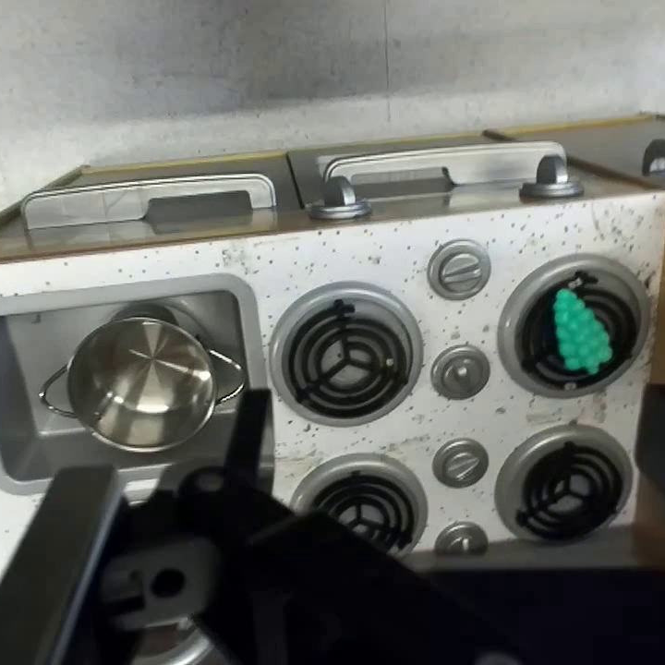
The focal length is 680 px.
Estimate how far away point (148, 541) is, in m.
0.11
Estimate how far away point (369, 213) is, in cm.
59.2
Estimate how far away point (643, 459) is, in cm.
15.9
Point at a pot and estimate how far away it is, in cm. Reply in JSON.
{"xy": [139, 372], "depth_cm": 59.9}
